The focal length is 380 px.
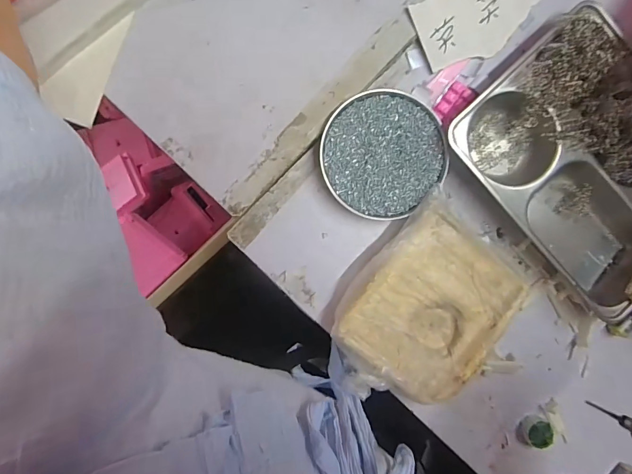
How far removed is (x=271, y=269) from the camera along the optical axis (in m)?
0.426

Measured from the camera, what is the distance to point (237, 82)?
0.405 m

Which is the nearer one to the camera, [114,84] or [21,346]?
[21,346]

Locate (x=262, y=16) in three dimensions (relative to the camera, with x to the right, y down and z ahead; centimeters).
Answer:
(-5.8, -23.7, 40.5)

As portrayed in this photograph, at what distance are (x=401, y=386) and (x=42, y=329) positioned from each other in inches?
13.46

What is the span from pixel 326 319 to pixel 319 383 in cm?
7.4

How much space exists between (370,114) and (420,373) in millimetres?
287

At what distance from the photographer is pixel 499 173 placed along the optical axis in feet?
1.406

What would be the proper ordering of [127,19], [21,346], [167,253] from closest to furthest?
[21,346]
[127,19]
[167,253]

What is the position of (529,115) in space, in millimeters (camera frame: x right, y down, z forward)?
(221, -126, 390)

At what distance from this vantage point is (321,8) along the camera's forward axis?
0.409m

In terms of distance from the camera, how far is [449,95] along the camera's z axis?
421mm

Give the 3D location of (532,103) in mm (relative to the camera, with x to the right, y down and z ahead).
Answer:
(225, -139, 392)

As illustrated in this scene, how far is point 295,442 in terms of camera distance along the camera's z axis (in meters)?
0.283

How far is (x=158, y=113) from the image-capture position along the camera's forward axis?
0.401m

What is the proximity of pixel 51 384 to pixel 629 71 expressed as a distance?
1.698 ft

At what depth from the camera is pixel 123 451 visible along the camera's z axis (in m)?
0.159

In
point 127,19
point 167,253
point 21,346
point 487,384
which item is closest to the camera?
point 21,346

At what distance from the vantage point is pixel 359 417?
1.221 feet

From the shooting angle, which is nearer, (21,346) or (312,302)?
(21,346)

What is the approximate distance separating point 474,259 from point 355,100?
0.704 feet

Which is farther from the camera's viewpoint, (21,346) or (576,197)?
(576,197)

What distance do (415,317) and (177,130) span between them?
0.333 metres
